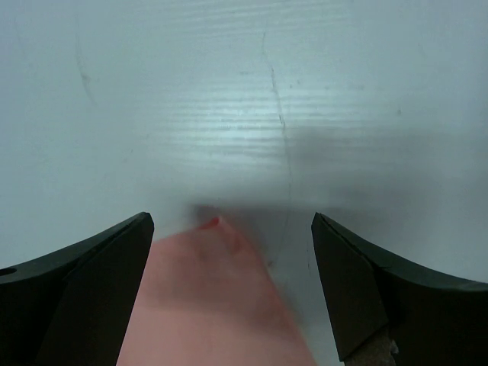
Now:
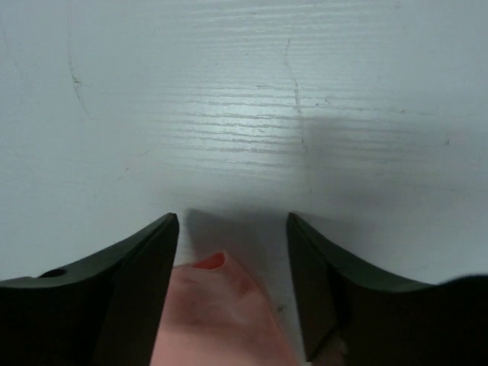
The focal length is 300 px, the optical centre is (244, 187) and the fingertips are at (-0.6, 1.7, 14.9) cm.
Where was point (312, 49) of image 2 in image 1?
[284, 39]
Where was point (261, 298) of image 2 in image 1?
[252, 254]
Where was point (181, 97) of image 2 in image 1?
[176, 86]
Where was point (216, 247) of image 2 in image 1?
[212, 214]
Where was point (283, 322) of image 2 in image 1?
[273, 275]
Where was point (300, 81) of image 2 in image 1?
[275, 68]
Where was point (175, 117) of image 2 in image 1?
[172, 105]
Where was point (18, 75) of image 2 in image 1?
[32, 74]
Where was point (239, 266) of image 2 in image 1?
[232, 229]
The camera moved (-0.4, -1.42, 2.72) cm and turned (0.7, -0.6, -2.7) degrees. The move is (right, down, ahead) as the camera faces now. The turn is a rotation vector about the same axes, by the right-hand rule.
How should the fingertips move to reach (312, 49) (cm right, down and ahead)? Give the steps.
Match in image 1: (284, 39)
Lens distortion: small
Corrected for the turn = (284, 39) rotated by (-0.7, 0.6, 2.7) degrees = (294, 45)
Disparity in x = 294 − 312 = -18 px
Pixels from centre = 294 − 244 = 50 px
Depth = (focal length × move right − pixels from centre × move ahead) ÷ disparity = (300 × (-0.4) − 50 × 2.72) ÷ (-18) = (-120 − 136) ÷ (-18) = -256 ÷ (-18) = 14.2 cm
Right of the camera = (x − centre x) × depth ÷ focal length = (312 − 244) × 14.2 ÷ 300 = 3.2 cm
Down from the camera = (y − centre y) × depth ÷ focal length = (49 − 187) × 14.2 ÷ 300 = -6.5 cm
Offset = (right, down, depth) − fingertips = (3.2, -6.5, 14.2) − (-0.6, 1.7, 14.9) = (3.8, -8.2, -0.7) cm
Between the fingers? no
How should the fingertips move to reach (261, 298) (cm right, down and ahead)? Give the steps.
Match in image 1: (252, 254)
Lens distortion: small
Corrected for the turn = (252, 254) rotated by (-0.7, 0.6, 2.7) degrees = (252, 258)
Disparity in y = 258 − 298 = -40 px
Pixels from centre = 258 − 187 = 71 px
Depth = (focal length × move down − pixels from centre × move ahead) ÷ disparity = (300 × (-1.42) − 71 × 2.72) ÷ (-40) = (-426 − 193.12) ÷ (-40) = -619.12 ÷ (-40) = 15.5 cm
Right of the camera = (x − centre x) × depth ÷ focal length = (261 − 244) × 15.5 ÷ 300 = 0.9 cm
Down from the camera = (y − centre y) × depth ÷ focal length = (298 − 187) × 15.5 ÷ 300 = 5.7 cm
Offset = (right, down, depth) − fingertips = (0.9, 5.7, 15.5) − (-0.6, 1.7, 14.9) = (1.5, 4.0, 0.6) cm
Between the fingers? no
